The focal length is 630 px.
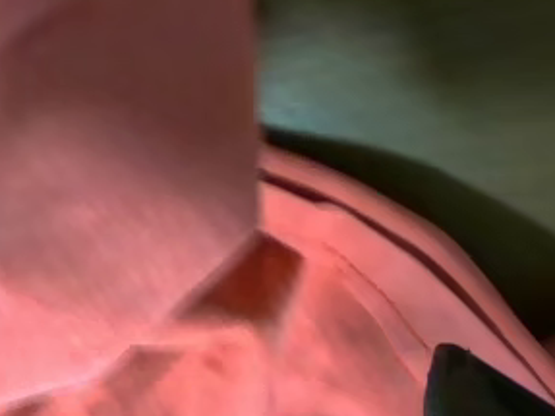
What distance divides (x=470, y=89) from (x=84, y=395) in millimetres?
121

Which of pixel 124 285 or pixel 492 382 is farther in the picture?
pixel 124 285

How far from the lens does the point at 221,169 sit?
0.359 feet

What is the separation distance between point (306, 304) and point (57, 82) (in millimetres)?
83

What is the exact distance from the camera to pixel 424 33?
0.137 metres

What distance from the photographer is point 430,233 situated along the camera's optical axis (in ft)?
0.476

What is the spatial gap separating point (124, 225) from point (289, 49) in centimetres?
5.7

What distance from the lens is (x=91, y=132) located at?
10.3cm

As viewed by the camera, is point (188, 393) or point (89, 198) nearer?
point (89, 198)

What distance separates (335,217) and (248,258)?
23 millimetres

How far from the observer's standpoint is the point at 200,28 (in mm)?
112

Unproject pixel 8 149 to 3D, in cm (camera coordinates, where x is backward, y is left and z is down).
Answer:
(-10.3, 4.7, -1.0)

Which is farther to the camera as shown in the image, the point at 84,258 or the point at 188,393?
the point at 188,393

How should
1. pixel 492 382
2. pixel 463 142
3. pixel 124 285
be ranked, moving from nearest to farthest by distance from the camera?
pixel 492 382 → pixel 124 285 → pixel 463 142

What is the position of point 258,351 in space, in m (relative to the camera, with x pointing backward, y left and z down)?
(-0.157, 0.005, 0.035)

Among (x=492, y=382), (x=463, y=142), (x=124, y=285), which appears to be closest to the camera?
(x=492, y=382)

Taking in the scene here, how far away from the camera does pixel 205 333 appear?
14.7 cm

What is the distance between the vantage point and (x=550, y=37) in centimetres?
13.7

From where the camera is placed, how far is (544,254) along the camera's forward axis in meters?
0.157

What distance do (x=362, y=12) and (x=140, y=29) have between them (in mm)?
51

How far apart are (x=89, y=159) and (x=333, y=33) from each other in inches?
2.45

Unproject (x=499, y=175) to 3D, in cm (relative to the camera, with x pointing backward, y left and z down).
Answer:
(-14.9, -4.9, -0.8)

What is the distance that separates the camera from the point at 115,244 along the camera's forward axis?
0.105 metres
